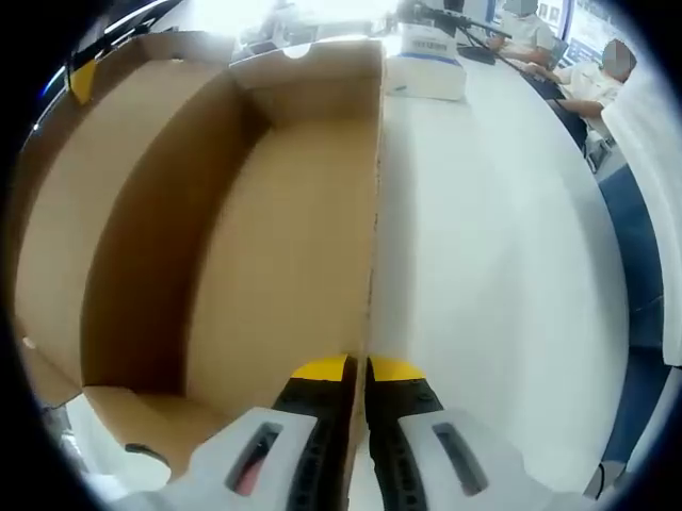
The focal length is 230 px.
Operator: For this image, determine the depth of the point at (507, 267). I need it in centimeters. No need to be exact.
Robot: Around 14 cm.
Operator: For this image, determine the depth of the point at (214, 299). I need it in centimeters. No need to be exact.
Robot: Around 14 cm.
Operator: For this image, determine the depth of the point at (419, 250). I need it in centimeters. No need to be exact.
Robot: Around 15 cm.
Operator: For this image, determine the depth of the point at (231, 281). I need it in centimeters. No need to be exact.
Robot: Around 15 cm.
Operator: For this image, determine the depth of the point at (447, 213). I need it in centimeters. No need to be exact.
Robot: Around 16 cm.
